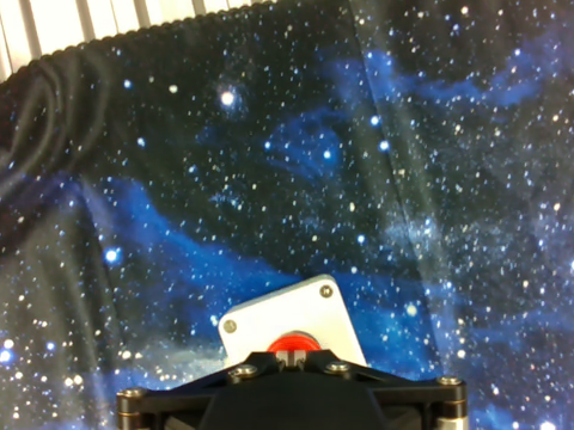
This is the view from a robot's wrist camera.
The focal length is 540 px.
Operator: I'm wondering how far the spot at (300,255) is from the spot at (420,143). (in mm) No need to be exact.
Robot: 112
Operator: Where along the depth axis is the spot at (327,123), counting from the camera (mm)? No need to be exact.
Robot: 374
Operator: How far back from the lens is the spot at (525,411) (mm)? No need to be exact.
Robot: 359
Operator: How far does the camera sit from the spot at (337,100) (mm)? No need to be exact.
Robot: 374
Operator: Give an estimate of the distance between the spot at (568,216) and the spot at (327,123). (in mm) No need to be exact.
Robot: 175
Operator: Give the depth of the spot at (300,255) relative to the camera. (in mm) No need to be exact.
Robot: 370
